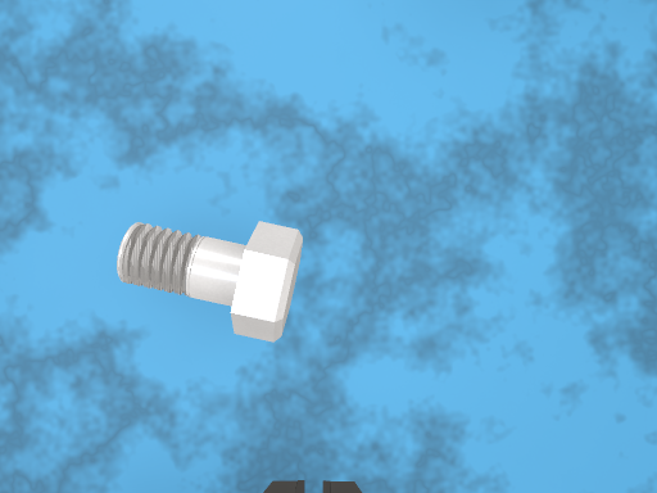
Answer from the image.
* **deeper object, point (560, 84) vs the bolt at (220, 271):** point (560, 84)
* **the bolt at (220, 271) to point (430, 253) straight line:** 2.8 in
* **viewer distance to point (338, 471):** 6.4 in
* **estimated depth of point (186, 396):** 6.4 in
